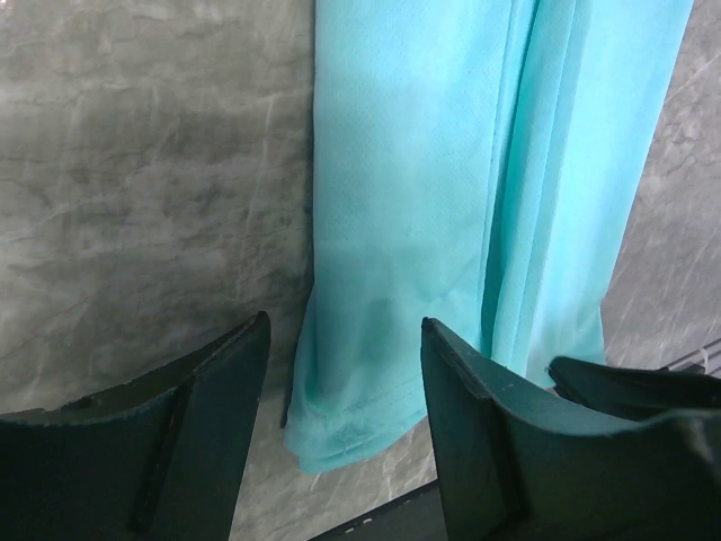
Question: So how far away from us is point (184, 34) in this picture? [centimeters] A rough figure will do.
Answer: Depth: 11 centimeters.

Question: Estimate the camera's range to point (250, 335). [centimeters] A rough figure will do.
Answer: Depth: 13 centimeters.

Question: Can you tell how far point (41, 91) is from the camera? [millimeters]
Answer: Close to 100 millimeters.

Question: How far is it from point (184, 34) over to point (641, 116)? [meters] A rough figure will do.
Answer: Roughly 0.23 meters.

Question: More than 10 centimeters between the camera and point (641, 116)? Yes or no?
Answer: yes

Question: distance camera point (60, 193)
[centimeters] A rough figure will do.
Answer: It's 11 centimeters away.

